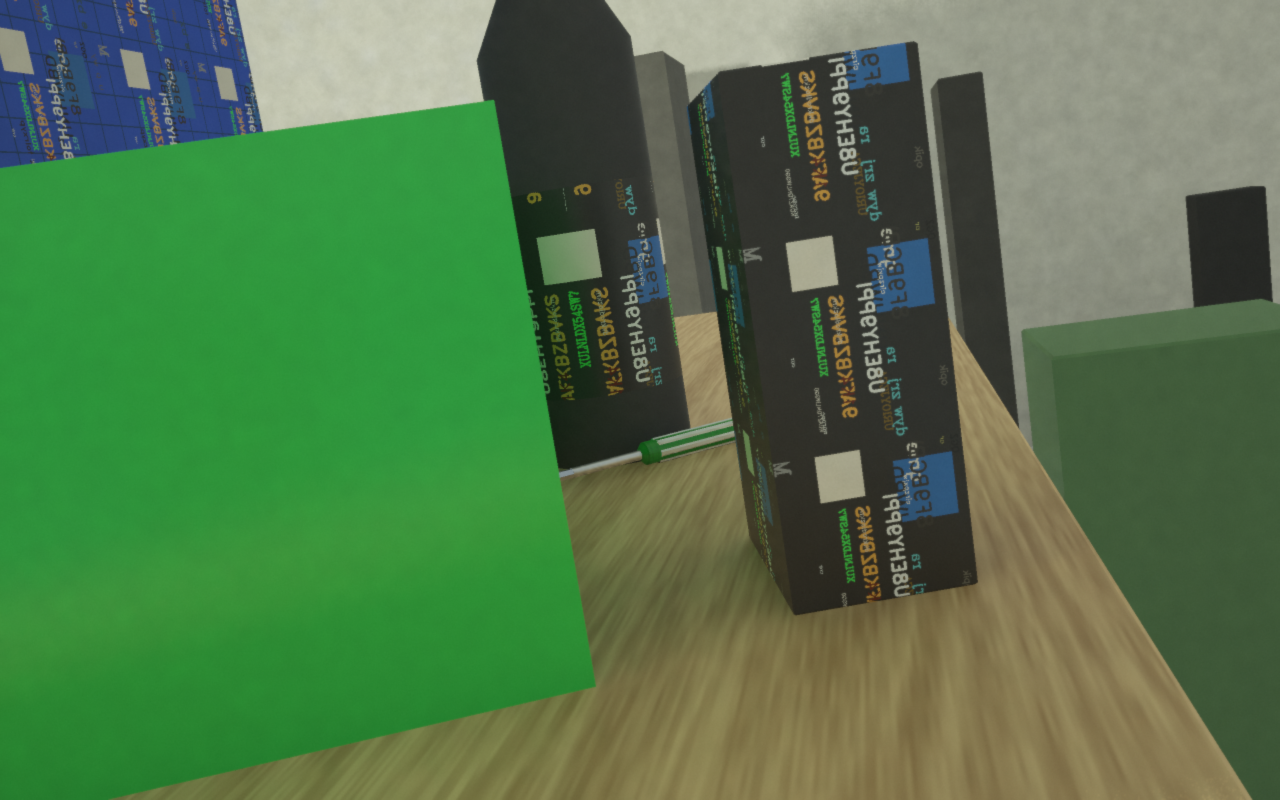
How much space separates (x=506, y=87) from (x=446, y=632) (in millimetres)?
361

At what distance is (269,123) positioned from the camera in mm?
3882

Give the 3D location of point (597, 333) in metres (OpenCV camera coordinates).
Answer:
(-0.023, -0.036, 0.600)

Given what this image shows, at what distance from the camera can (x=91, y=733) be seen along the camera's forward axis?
298 millimetres

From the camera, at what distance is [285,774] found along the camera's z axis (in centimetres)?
29.9

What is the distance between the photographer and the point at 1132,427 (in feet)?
4.831

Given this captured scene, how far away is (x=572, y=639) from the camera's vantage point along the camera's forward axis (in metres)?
0.321

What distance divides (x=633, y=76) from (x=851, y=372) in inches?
12.71

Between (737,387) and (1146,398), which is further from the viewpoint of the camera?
(1146,398)

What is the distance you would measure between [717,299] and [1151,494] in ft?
4.156

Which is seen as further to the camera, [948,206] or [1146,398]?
[948,206]

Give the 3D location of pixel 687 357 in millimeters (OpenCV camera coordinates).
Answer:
(44, -39, 1017)

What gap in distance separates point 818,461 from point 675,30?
3637 millimetres

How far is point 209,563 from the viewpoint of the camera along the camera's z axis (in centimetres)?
29.8

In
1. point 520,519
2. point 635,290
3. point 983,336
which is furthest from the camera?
point 983,336

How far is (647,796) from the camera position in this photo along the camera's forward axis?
0.258 m

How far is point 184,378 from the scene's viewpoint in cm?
29.1
